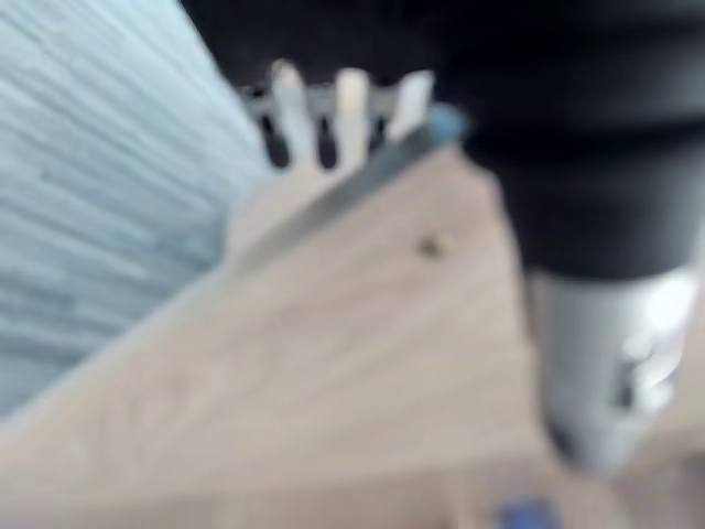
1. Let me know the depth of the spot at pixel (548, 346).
117 mm
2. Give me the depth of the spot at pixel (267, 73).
92 mm
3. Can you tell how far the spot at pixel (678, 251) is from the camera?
82 mm
